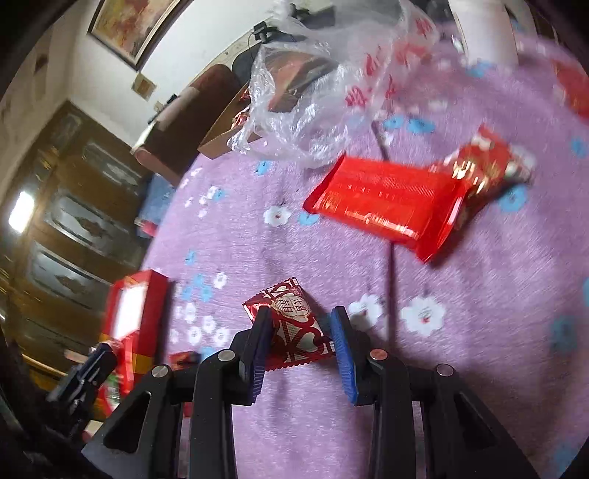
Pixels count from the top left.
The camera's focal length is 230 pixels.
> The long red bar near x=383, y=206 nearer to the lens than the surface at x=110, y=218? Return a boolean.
True
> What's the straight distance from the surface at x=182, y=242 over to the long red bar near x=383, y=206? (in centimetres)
Around 28.6 centimetres.
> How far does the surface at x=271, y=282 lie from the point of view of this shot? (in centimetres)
Around 17.4 centimetres.
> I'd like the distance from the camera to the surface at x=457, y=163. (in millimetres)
Around 107 millimetres.
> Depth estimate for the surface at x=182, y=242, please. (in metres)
Around 0.303 metres.
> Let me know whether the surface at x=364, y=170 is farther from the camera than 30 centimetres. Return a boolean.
False
